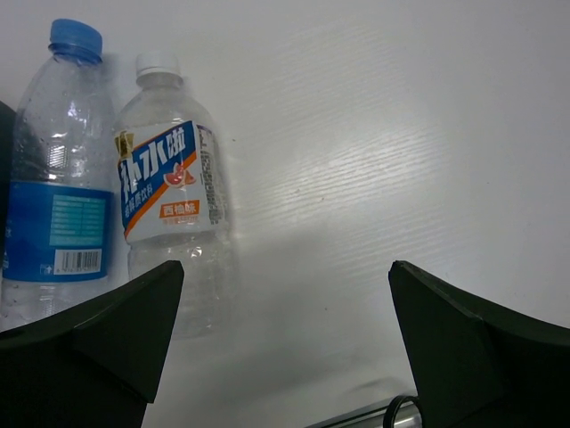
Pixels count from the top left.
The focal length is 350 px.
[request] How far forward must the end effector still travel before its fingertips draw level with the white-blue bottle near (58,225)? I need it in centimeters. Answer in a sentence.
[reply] Ignoring sideways offset, the white-blue bottle near (58,225) is ahead of the fingertips along the tool axis by 6.3 cm.
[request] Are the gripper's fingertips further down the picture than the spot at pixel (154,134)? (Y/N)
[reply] Y.
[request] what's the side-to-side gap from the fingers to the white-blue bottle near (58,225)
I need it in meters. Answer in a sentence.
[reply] The left-right offset of the white-blue bottle near (58,225) with respect to the end effector is 0.147 m left.
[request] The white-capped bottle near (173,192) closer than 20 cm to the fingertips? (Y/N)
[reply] Y.
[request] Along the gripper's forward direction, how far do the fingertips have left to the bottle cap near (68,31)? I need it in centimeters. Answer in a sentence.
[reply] In the gripper's forward direction, the gap from the tips to the bottle cap near (68,31) measures 17.2 cm.
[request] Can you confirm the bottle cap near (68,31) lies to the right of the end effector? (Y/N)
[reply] N.
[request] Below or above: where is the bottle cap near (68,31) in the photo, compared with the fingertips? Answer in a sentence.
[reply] The bottle cap near (68,31) appears above the fingertips in the photo.
